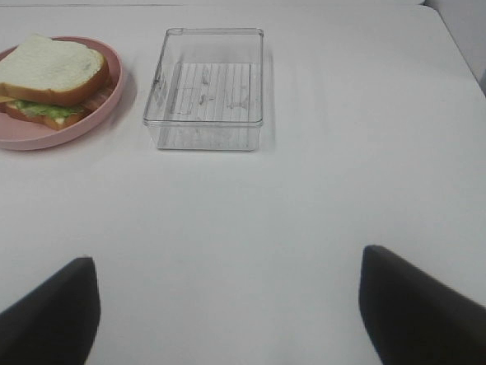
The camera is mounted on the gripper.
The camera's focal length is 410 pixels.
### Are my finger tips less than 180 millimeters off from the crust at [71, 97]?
nope

